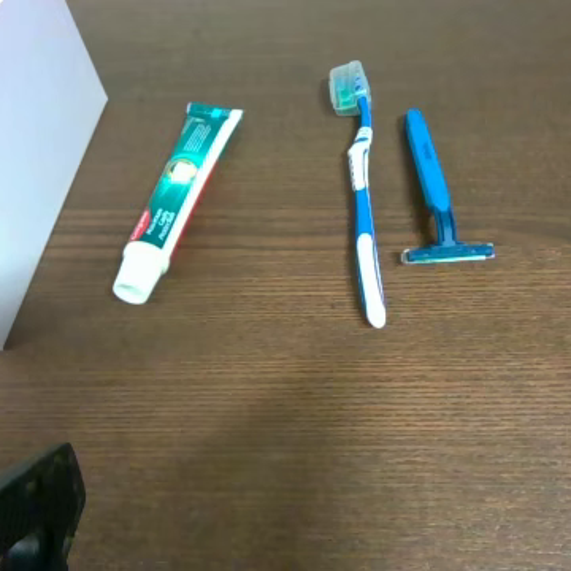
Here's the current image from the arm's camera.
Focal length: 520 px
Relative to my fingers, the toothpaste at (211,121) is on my left.
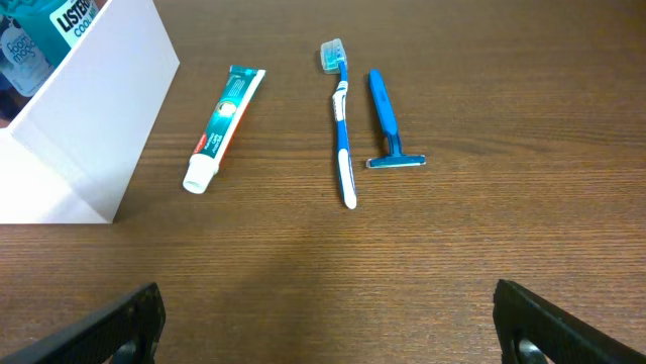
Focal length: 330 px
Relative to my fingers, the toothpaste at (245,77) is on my left.
